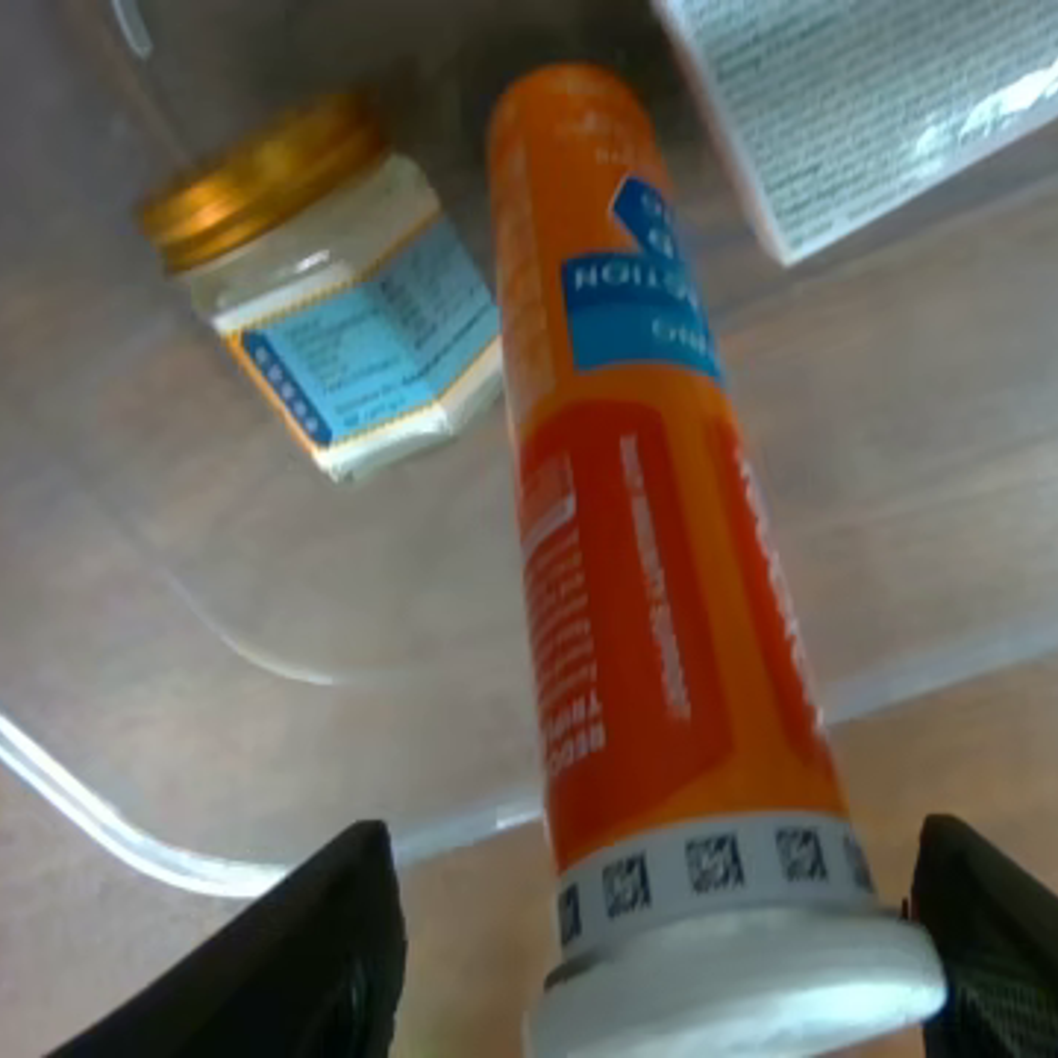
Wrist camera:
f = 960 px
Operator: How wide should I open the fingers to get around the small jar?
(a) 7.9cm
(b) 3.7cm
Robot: (b) 3.7cm
